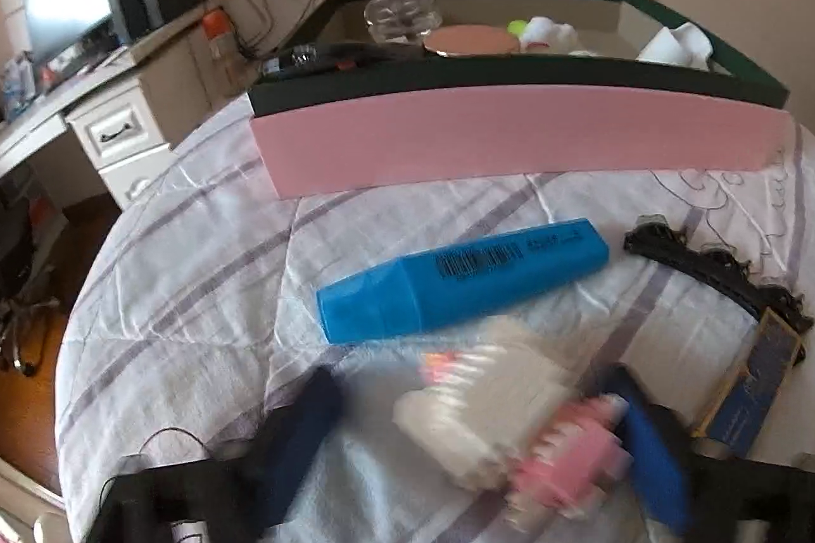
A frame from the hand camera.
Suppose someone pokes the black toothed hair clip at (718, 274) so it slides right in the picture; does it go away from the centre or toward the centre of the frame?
away from the centre

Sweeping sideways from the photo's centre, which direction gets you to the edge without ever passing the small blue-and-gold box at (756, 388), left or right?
left

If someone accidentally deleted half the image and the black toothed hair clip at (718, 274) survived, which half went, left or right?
left

